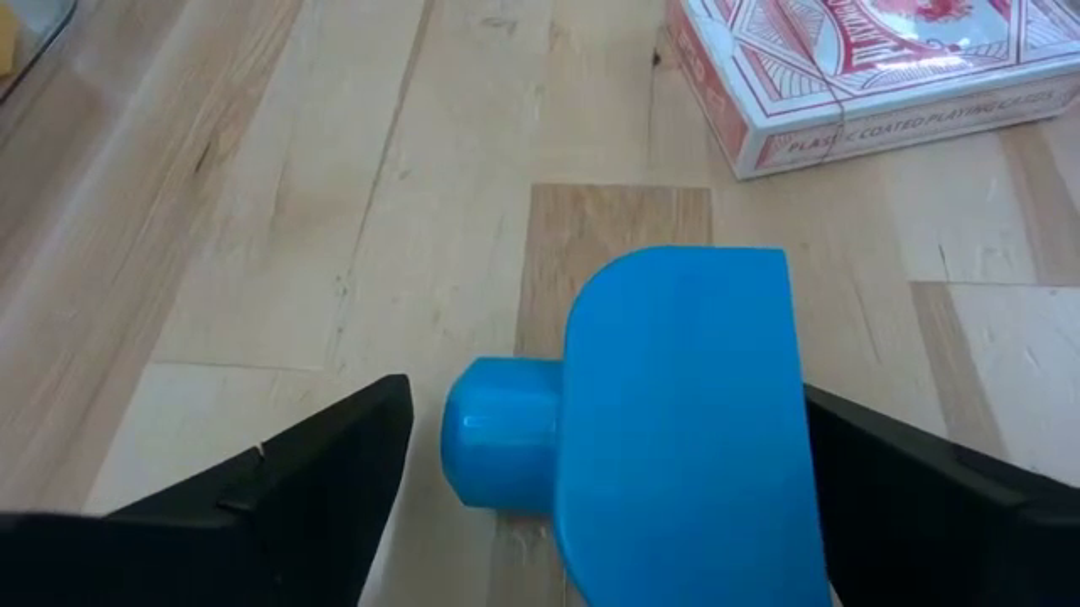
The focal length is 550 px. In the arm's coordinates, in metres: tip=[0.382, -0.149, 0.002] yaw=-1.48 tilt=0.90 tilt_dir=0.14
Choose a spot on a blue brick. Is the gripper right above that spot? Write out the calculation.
Blue brick: pixel (677, 420)
Going straight down, the gripper lands at: (594, 404)
Offset right in the image ≈ 0.011 m
Offset up in the image ≈ -0.013 m
Image right, in the arm's axes = (cos(yaw), sin(yaw)) = (cos(-1.48), sin(-1.48)) = (0.091, -0.996)
Image up, in the arm's axes = (-sin(yaw), cos(yaw)) = (0.996, 0.091)
Move = offset right × image right + offset up × image up = 0.011 × (0.091, -0.996) + (-0.013) × (0.996, 0.091) = (-0.012, -0.012) m
Goal = tip + move = (0.382, -0.149) + (-0.012, -0.012) = (0.370, -0.161) m
Length of the move = √((-0.012)² + (-0.012)²) = 0.017 m
Lined up (within 0.02 m)? 0.017 < 0.02, so yes
